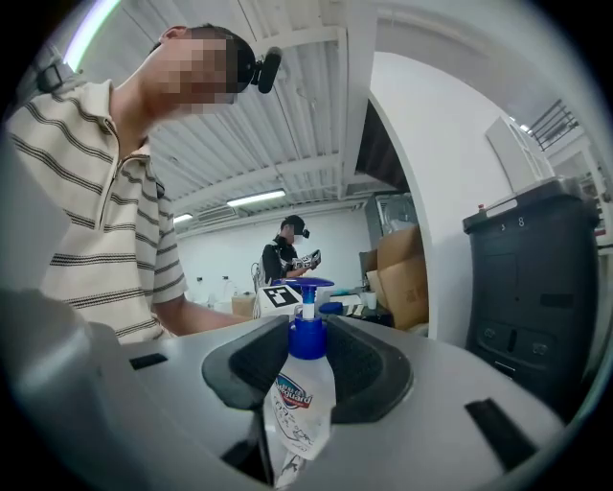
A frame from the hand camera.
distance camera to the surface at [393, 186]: 6.9 feet
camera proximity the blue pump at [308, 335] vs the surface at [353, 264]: the blue pump at [308, 335]
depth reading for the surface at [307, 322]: 0.3 feet
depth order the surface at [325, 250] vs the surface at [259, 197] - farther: the surface at [325, 250]
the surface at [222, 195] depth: 9.2 feet
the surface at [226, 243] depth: 12.0 feet
